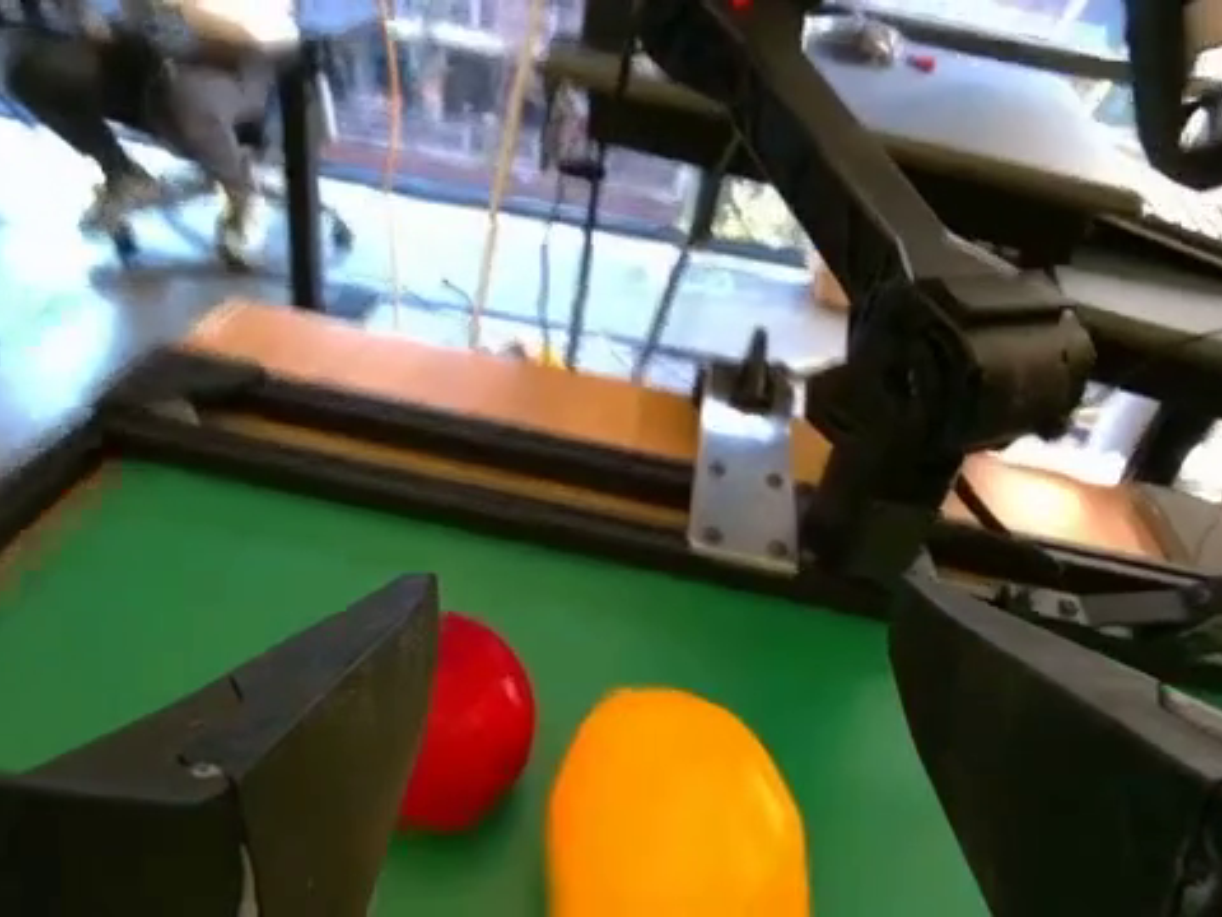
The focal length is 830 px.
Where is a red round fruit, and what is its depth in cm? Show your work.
Position in the image: (479, 714)
Endpoints: (455, 829), (496, 635)
Apparent span = sqrt((496 - 455)**2 + (829 - 635)**2) = 198 px
Physical span ~ 6.0 cm
Depth = focal length * physical span / apparent span = 830 * 6.0 / 198 = 25.2 cm
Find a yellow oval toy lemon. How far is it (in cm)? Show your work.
Position in the image: (673, 816)
Endpoints: (551, 802), (793, 802)
Apparent span = 793 - 551 = 242 px
Physical span ~ 6.8 cm
Depth = focal length * physical span / apparent span = 830 * 6.8 / 242 = 23.3 cm
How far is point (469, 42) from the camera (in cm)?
260.4
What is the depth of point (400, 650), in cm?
8.6
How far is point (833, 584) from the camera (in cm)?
37.6
